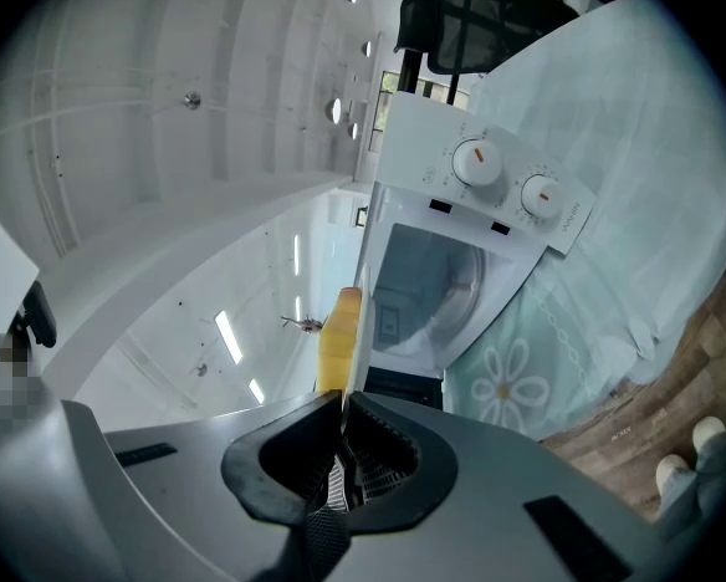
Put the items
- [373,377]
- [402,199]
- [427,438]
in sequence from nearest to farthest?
[427,438] → [402,199] → [373,377]

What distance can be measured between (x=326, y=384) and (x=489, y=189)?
0.762ft

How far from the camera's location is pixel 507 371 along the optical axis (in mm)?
246

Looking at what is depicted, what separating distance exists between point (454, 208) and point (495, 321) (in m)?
0.231

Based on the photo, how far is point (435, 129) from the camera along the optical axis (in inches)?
5.57

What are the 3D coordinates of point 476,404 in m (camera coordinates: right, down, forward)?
(0.213, 0.209, 0.288)

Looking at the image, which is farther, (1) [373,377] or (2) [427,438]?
(1) [373,377]

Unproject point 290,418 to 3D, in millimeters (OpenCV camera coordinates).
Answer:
(-30, 54, 66)

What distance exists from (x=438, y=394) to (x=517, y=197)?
40.5 cm

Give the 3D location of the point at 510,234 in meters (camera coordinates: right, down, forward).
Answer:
(0.189, -0.073, 0.204)

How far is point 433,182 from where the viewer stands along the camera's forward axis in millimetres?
171

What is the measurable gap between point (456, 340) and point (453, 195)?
0.959 feet

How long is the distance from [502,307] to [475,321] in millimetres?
56

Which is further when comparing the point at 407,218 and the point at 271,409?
the point at 407,218

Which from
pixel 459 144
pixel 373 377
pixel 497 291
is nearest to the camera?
pixel 459 144

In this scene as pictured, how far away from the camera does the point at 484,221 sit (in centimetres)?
20.1

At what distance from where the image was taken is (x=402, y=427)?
0.065 m

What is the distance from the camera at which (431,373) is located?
1.358ft

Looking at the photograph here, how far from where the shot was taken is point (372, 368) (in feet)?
1.302

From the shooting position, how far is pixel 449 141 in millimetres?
145

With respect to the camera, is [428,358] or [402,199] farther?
[428,358]

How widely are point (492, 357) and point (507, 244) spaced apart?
0.199 m

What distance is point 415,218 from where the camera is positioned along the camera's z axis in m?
0.218
